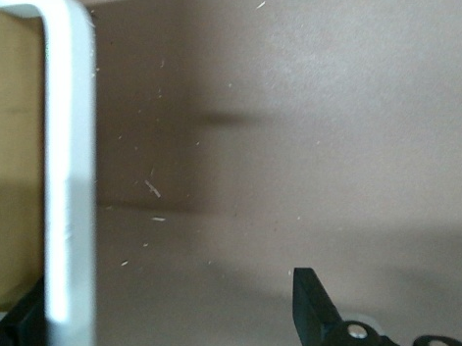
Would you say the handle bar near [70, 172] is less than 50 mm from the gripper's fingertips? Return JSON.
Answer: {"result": false}
